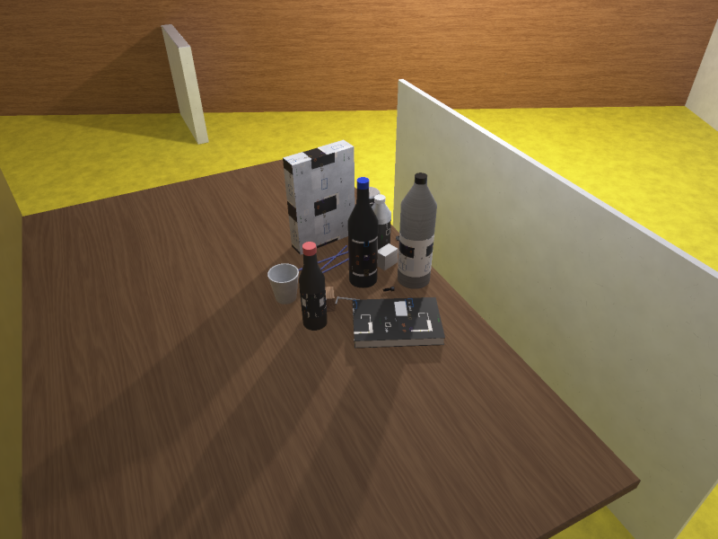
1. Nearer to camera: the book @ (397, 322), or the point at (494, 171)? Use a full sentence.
Checking the book @ (397, 322) against the point at (494, 171), the one with less depth is the book @ (397, 322).
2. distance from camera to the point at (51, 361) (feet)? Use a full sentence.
The range from the camera to the point at (51, 361) is 4.0 ft.
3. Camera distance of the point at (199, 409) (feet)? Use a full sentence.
Measured from the camera, the point at (199, 409) is 3.7 ft away.
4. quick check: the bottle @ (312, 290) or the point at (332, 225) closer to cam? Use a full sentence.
From the camera's viewpoint, the closer of the bottle @ (312, 290) and the point at (332, 225) is the bottle @ (312, 290).
